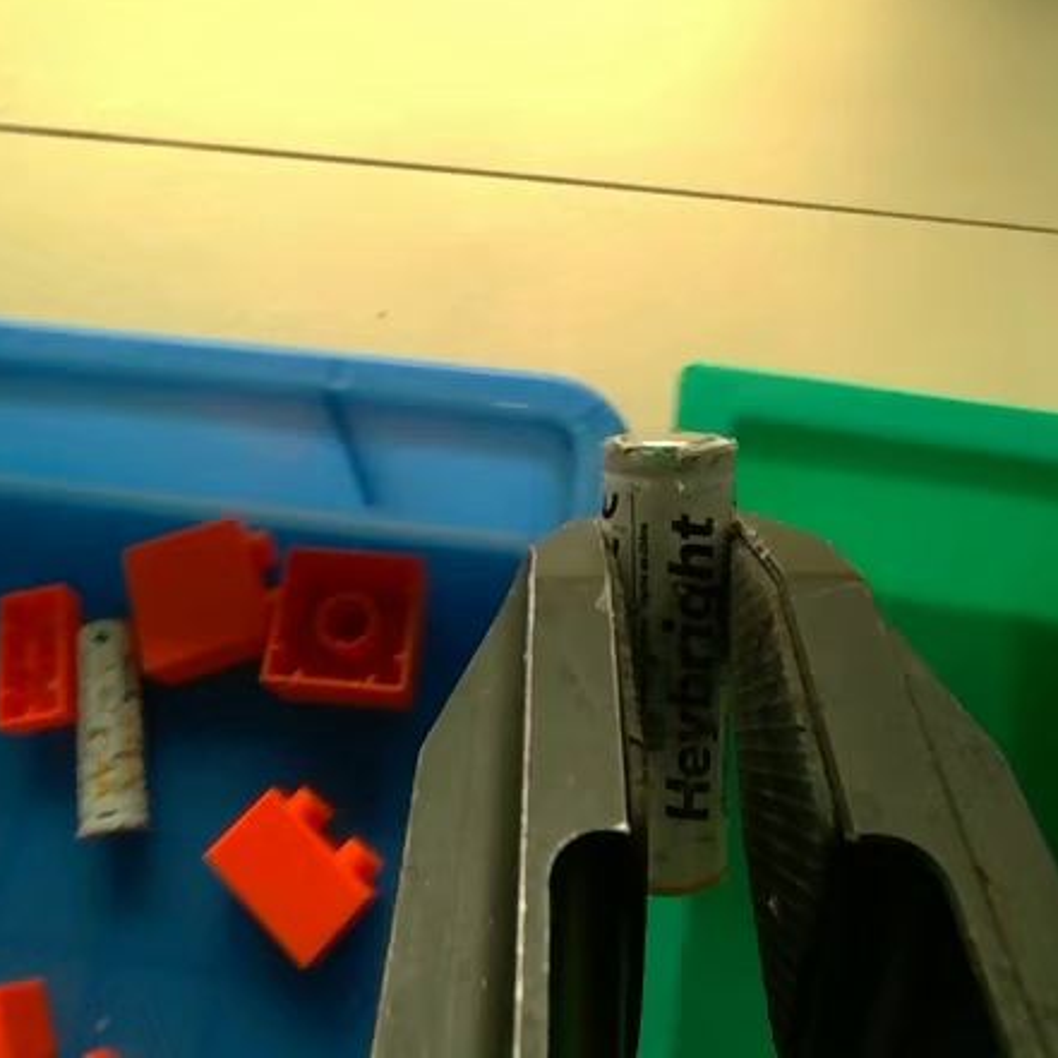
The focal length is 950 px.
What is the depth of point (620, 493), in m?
0.095
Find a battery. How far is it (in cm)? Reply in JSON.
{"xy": [670, 653], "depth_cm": 9.5}
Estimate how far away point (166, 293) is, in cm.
26.5
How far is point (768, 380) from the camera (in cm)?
16.8
